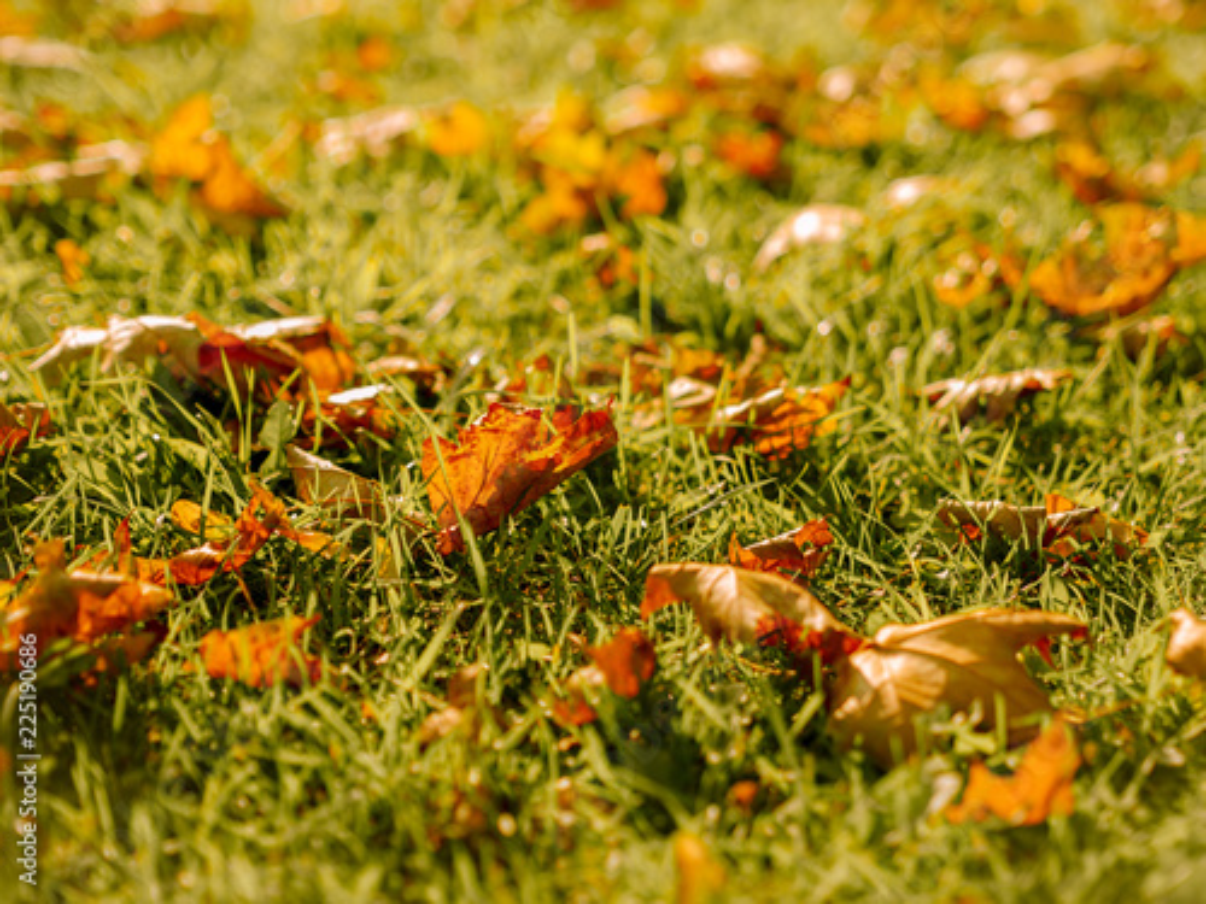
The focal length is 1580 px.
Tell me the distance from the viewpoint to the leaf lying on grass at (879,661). 0.547m
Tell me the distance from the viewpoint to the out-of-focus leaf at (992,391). 0.713m
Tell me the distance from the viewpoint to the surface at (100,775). 0.520m
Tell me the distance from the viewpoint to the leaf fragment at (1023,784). 0.502m
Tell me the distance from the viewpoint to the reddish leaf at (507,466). 0.611m
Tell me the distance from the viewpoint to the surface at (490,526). 0.625m
